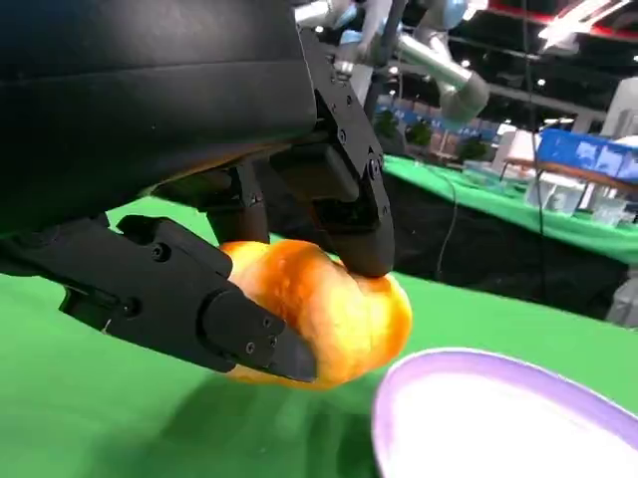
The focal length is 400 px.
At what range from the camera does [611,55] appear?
15.635ft

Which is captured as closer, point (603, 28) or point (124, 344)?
point (124, 344)

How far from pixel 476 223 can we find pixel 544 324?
418mm

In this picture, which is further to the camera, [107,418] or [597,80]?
[597,80]

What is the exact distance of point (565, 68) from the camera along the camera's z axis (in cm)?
490.7

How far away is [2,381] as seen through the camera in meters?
0.181

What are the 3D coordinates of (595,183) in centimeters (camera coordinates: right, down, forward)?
(61.2, -12.9, 87.7)

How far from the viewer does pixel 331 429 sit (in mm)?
201

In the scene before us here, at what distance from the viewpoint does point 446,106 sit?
150.3 cm

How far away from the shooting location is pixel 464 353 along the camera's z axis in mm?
264

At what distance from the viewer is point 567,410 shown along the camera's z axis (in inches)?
10.09

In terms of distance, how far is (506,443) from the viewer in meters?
0.220

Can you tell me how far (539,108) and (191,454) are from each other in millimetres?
5970

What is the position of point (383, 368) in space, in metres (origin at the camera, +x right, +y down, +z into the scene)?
(0.040, 0.088, 0.267)

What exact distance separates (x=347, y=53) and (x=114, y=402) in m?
1.423

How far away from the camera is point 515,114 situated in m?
5.082

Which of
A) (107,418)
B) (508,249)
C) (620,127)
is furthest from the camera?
(620,127)

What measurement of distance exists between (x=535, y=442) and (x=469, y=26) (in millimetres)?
5722

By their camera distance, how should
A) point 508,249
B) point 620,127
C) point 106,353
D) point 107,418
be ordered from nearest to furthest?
point 107,418, point 106,353, point 508,249, point 620,127

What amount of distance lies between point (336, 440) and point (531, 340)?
263mm

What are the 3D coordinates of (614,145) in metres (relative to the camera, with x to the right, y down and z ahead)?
(0.623, -0.204, 0.833)

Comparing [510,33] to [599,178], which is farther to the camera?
[510,33]

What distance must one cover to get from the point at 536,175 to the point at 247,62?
35.02 inches
